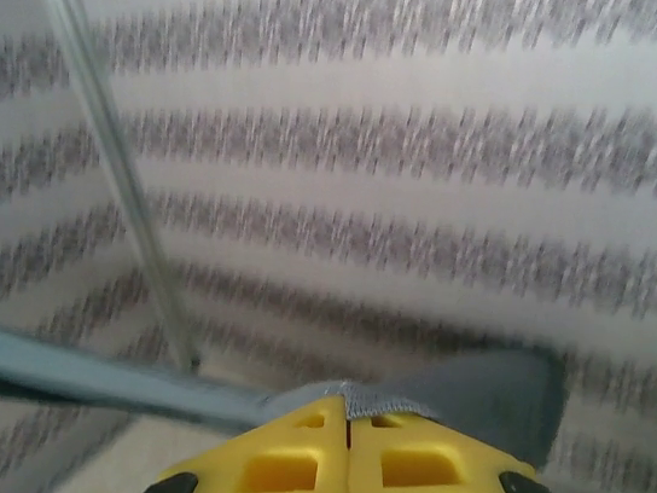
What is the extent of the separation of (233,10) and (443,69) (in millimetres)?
277

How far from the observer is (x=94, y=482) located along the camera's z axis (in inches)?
30.32

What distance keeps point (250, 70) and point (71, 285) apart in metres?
0.481

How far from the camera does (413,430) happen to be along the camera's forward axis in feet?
0.247

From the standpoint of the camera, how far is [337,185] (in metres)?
0.614

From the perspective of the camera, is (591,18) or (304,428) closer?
(304,428)

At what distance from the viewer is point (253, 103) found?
626 millimetres

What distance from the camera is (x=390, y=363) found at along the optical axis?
0.710m

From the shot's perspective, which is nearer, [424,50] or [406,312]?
[424,50]

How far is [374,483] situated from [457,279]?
1.767 feet

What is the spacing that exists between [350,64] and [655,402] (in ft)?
1.644

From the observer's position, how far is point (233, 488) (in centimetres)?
6.3

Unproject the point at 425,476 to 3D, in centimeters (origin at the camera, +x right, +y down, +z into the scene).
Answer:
(1.5, 3.5, 7.2)

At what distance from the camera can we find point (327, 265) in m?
0.689

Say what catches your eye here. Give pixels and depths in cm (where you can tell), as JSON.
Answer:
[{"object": "cloth", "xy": [476, 382]}, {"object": "post", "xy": [115, 151], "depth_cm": 80.8}]

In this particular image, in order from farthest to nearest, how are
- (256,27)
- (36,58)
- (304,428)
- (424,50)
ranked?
1. (36,58)
2. (256,27)
3. (424,50)
4. (304,428)

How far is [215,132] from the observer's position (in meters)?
0.689

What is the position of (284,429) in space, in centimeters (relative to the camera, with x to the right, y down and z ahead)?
(-0.7, 2.9, 7.7)
